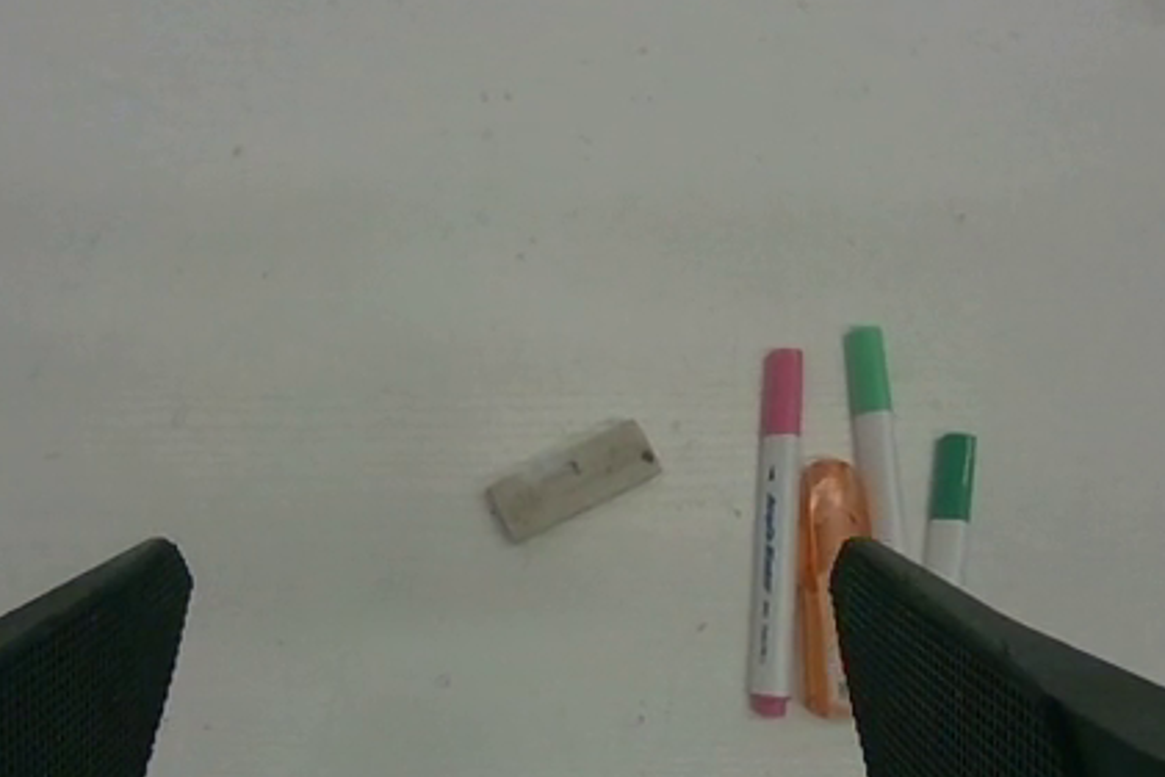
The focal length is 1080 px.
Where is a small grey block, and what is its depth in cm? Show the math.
Pixel: (571, 482)
Endpoints: (494, 519), (650, 441)
Size in pixels = √((650 − 494)² + (519 − 441)²) = 174 px
Actual size ≈ 5.7 cm
Distance from the camera = focal length × actual size / size in pixels = 1080 × 5.7 / 174 = 35.4 cm
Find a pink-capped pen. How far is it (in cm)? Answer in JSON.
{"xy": [776, 529], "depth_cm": 35.8}
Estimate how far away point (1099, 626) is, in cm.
37.2
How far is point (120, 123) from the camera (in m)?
0.361
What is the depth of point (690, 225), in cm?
37.8
